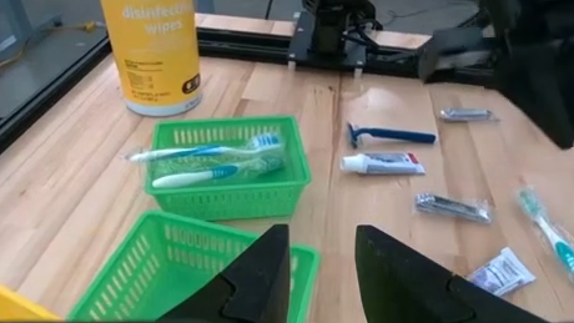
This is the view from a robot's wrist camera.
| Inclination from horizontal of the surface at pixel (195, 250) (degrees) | 80 |
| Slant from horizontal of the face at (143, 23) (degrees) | 89 |
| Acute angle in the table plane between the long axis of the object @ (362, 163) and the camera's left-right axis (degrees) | 7 |
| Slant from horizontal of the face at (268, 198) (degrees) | 83 |
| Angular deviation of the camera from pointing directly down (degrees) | 50 |
